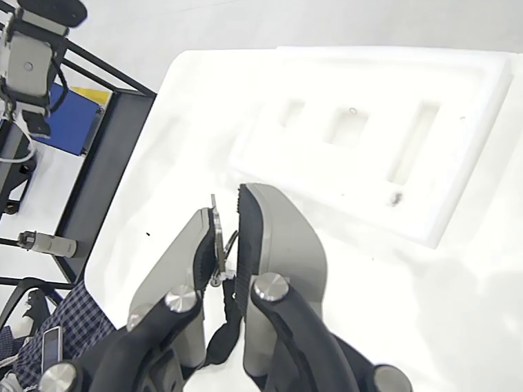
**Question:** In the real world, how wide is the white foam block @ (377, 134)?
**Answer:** Something like 20.9 centimeters.

